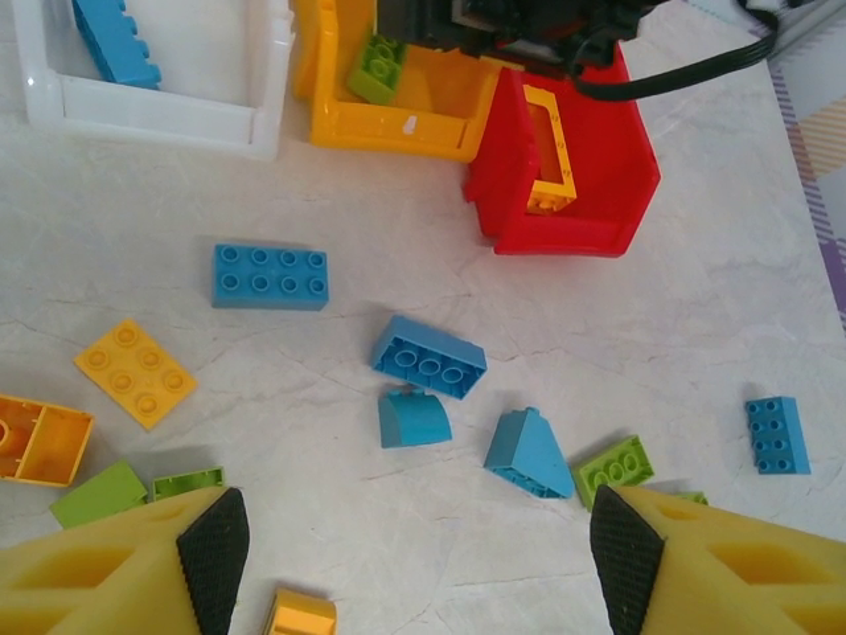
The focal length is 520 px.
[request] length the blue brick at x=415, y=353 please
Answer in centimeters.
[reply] I'd guess 6.7 cm.
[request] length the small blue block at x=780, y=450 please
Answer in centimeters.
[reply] I'd guess 6.2 cm.
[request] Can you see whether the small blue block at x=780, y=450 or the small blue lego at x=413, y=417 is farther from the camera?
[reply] I think the small blue block.
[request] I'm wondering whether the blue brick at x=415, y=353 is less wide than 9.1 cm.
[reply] Yes
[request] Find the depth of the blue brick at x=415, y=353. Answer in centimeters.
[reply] I'd say 30.8 cm.
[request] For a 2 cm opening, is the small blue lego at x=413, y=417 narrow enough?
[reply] No
